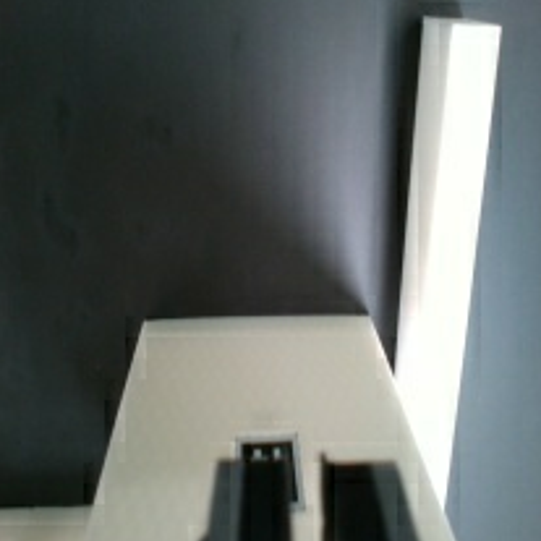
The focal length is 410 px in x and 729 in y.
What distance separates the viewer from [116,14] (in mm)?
183

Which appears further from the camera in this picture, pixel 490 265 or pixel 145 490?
pixel 490 265

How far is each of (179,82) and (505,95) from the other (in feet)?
0.52

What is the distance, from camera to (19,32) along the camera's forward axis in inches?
7.15

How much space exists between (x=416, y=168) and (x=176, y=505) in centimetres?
13.8

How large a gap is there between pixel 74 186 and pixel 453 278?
0.583ft

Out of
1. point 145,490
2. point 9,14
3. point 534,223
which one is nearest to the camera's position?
point 145,490

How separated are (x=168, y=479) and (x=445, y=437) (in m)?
0.14

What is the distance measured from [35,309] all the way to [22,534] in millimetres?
72

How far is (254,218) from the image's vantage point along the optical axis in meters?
0.21

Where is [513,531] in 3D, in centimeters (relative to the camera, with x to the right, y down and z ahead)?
(15.4, 9.3, 26.0)

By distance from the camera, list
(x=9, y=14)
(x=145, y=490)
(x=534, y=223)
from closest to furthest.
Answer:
(x=145, y=490) → (x=9, y=14) → (x=534, y=223)

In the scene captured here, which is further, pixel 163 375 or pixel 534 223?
pixel 534 223

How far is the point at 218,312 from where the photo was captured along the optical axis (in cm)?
21.6

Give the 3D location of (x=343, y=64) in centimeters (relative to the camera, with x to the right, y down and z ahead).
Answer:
(3.4, -5.5, 19.3)

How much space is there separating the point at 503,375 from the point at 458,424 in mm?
29

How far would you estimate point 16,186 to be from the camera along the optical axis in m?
0.20

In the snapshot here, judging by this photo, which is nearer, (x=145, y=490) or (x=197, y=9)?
(x=145, y=490)

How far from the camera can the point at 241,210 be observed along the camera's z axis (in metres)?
0.20

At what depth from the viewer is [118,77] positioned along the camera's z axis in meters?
0.19

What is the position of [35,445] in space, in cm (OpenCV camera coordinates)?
(-12.7, 5.3, 22.6)

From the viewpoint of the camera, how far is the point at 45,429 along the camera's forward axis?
8.83 inches

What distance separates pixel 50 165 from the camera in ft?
0.64
